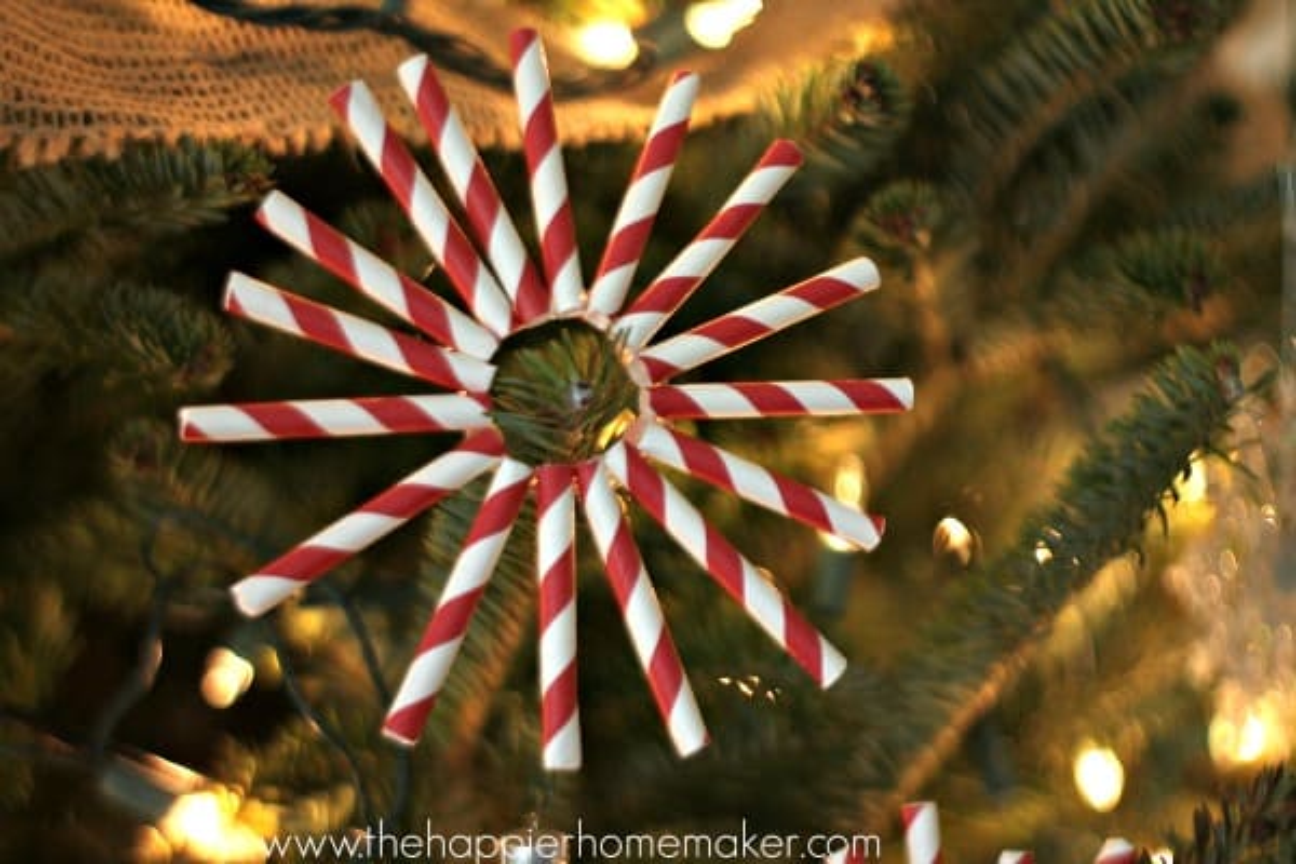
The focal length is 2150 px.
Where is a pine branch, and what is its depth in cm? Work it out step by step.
Pixel: (1053, 564)
Edge pixels: (862, 802), (1225, 348)
Size in the image = √((1225 − 862)² + (802 − 348)²) = 581 px
True size ≈ 11.1 cm
Depth = focal length × true size ÷ size in the image = 2150 × 11.1 ÷ 581 = 41.1 cm
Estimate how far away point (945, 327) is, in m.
0.464
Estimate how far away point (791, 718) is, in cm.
43.6
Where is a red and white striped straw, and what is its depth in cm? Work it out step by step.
Pixel: (333, 417)
Edge pixels: (180, 424), (484, 411)
Size in the image = √((484 − 180)² + (424 − 411)²) = 304 px
True size ≈ 5.5 cm
Depth = focal length × true size ÷ size in the image = 2150 × 5.5 ÷ 304 = 38.9 cm
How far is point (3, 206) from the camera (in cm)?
42.9
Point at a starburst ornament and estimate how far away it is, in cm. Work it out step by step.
Pixel: (523, 381)
Edge pixels: (335, 96), (815, 679)
Size in the image = √((815 − 335)² + (679 − 96)²) = 755 px
True size ≈ 14.0 cm
Depth = focal length × true size ÷ size in the image = 2150 × 14.0 ÷ 755 = 39.9 cm
